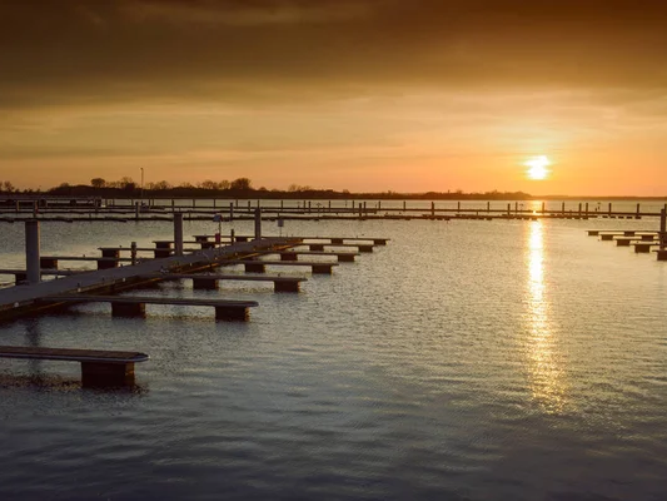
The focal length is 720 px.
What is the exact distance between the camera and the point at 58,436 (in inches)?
420

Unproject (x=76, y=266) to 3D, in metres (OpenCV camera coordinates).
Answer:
(-13.74, 0.84, 38.52)

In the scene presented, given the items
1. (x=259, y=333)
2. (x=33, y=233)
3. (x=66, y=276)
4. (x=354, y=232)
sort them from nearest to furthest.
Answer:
(x=259, y=333)
(x=33, y=233)
(x=66, y=276)
(x=354, y=232)

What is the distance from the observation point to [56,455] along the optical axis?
392 inches

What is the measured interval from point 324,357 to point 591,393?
218 inches

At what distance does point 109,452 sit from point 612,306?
19059mm

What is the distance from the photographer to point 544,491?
30.2ft

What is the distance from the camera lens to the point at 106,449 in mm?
10222

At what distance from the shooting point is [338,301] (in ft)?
81.4

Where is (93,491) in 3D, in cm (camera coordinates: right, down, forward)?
(-294, 295, 881)

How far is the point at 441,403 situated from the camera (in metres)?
12.6

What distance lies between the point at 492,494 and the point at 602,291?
21.2 meters

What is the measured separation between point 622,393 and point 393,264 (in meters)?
25.2

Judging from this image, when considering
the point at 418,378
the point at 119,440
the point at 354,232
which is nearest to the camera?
the point at 119,440

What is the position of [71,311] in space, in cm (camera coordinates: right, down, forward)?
(-798, 185, 2194)

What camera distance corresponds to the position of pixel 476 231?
78.1 meters

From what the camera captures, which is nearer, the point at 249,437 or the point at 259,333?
the point at 249,437

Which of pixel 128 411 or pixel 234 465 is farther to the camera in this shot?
pixel 128 411

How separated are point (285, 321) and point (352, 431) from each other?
9607 mm

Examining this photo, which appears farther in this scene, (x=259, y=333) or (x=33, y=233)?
(x=33, y=233)

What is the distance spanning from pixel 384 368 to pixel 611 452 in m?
5.37

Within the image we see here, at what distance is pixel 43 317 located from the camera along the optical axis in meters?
20.6

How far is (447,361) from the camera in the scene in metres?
15.8
